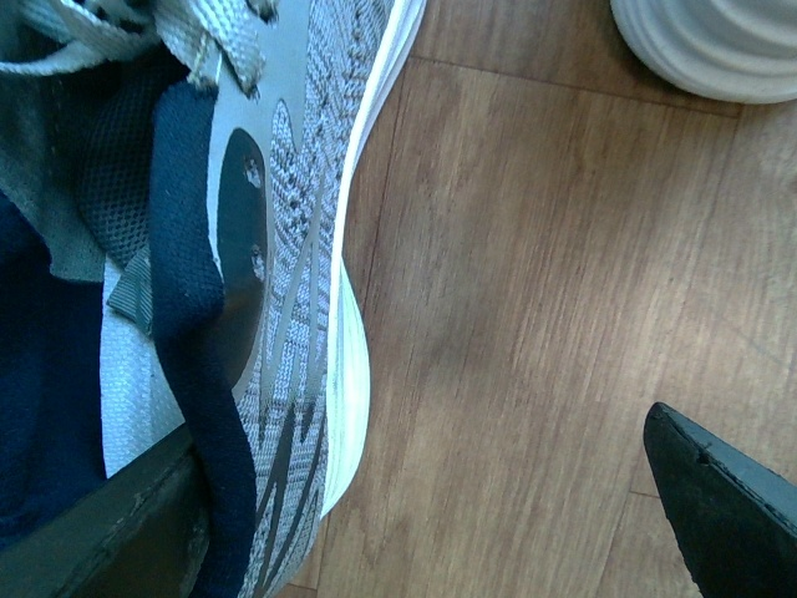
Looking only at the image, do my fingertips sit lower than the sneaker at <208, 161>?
Yes
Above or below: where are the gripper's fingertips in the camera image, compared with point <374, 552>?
Above
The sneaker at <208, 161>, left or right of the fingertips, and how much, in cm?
Left 3.2 cm
